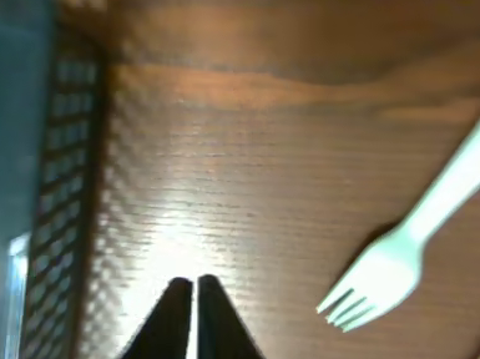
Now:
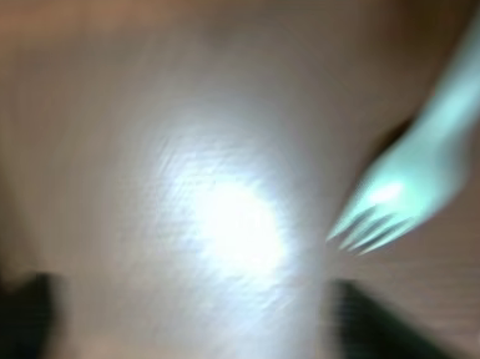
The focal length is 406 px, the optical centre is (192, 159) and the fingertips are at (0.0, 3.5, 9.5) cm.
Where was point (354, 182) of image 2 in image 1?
[346, 265]
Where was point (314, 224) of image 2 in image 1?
[307, 300]
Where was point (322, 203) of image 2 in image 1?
[316, 280]
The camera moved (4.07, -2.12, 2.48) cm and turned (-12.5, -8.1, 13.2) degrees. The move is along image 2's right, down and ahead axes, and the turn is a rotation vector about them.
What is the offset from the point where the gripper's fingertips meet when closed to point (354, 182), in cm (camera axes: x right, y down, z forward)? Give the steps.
Match in image 1: (346, 265)
Lens distortion: small
With the camera's turn undone = (346, 265) rotated by (12.5, 8.1, -13.2) degrees = (422, 133)
Disparity in x = 422 - 354 = 68 px
Pixels from centre = 422 - 192 = 230 px
Depth = (focal length * move right - pixels from centre * move ahead) / disparity = (406 * 4.07 - 230 * 2.48) / 68 = (1652.42 - 570.4) / 68 = 1082.02 / 68 = 15.9 cm
Right of the camera = (x - centre x) * depth / focal length = (354 - 192) * 15.9 / 406 = 6.3 cm
Down from the camera = (y - centre y) * depth / focal length = (182 - 159) * 15.9 / 406 = 0.9 cm
From the fingertips = (right, down, depth) - fingertips = (6.3, 0.9, 15.9) - (0.0, 3.5, 9.5) = (6.3, -2.6, 6.4) cm
If I closed now, would that point be between the fingertips? no
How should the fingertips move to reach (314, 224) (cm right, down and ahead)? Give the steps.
Match in image 1: (307, 300)
Lens distortion: small
With the camera's turn undone = (307, 300) rotated by (12.5, 8.1, -13.2) degrees = (385, 176)
Disparity in x = 385 - 314 = 71 px
Pixels from centre = 385 - 192 = 193 px
Depth = (focal length * move right - pixels from centre * move ahead) / disparity = (406 * 4.07 - 193 * 2.48) / 71 = (1652.42 - 478.64) / 71 = 1173.78 / 71 = 16.5 cm
Right of the camera = (x - centre x) * depth / focal length = (314 - 192) * 16.5 / 406 = 5.0 cm
Down from the camera = (y - centre y) * depth / focal length = (224 - 159) * 16.5 / 406 = 2.6 cm
From the fingertips = (right, down, depth) - fingertips = (5.0, 2.6, 16.5) - (0.0, 3.5, 9.5) = (5.0, -0.9, 7.0) cm
If I closed now, would that point be between the fingertips? no
